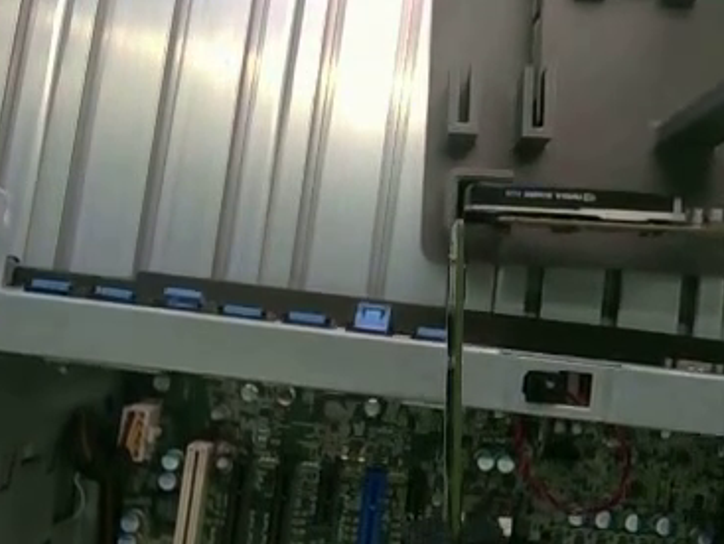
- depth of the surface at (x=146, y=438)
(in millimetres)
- 353 millimetres
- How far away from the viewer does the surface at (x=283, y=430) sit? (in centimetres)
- 37.2 centimetres
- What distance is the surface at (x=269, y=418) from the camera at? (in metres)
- 0.372 metres
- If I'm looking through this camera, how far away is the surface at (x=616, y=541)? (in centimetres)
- 36.1 centimetres
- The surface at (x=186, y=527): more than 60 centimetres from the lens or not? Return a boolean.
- false
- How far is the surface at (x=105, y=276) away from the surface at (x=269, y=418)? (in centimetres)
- 10.9 centimetres
